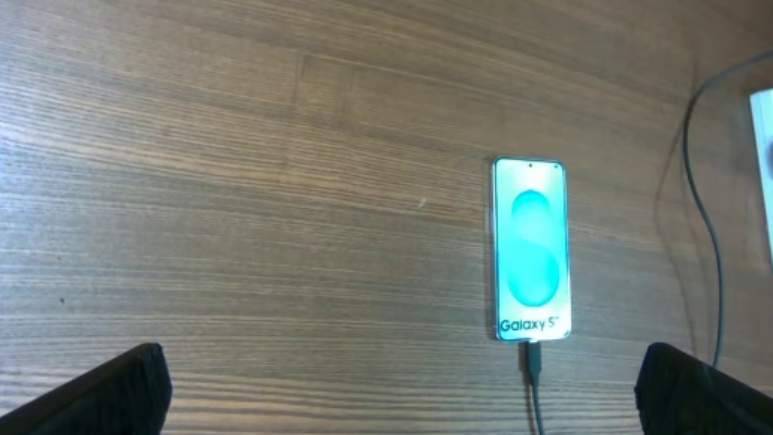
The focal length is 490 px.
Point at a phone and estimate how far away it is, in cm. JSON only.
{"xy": [531, 235], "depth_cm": 39.3}
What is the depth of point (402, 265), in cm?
35.7
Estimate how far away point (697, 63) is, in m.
0.51
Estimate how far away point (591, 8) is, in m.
0.46
